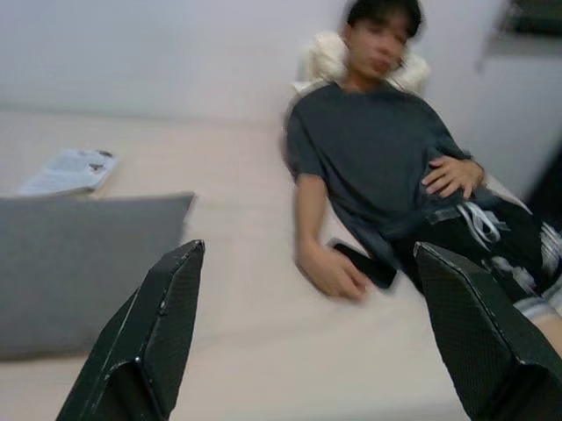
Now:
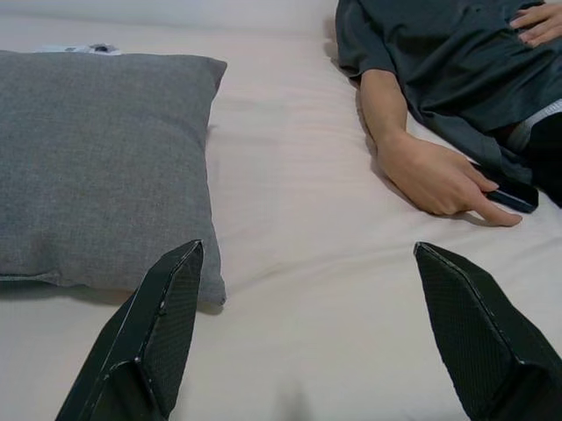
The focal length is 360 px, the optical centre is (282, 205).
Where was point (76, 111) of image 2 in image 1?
[103, 253]
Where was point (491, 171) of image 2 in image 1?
[375, 262]
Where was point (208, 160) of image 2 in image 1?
hidden
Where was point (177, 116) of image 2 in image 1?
[161, 247]
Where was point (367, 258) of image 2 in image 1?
[278, 331]
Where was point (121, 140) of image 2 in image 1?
[129, 271]
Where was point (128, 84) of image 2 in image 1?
[132, 229]
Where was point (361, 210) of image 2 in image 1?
[280, 295]
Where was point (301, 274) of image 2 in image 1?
[234, 344]
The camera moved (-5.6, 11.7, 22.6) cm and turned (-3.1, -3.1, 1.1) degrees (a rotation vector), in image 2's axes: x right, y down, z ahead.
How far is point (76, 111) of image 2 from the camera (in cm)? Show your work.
Same point in image 1: (103, 253)
Lens distortion: small
Without the rotation = (103, 253) rotated by (3.1, 3.1, -1.1) degrees = (128, 235)
Disparity in y = 235 - 111 = 124 px
Pixels from centre = 235 - 205 = 30 px
Depth = (focal length * move down - pixels from centre * move ahead) / disparity = (360 * 11.7 - 30 * 22.6) / 124 = (4212 - 678) / 124 = 3534 / 124 = 28.5 cm
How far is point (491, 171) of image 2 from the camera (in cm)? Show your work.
Same point in image 1: (375, 262)
Lens distortion: small
Without the rotation = (375, 262) rotated by (3.1, 3.1, -1.1) degrees = (396, 241)
Disparity in x = 396 - 491 = -95 px
Pixels from centre = 396 - 282 = 114 px
Depth = (focal length * move right - pixels from centre * move ahead) / disparity = (360 * (-5.6) - 114 * 22.6) / (-95) = (-2016 - 2576.4) / (-95) = -4592.4 / (-95) = 48.3 cm
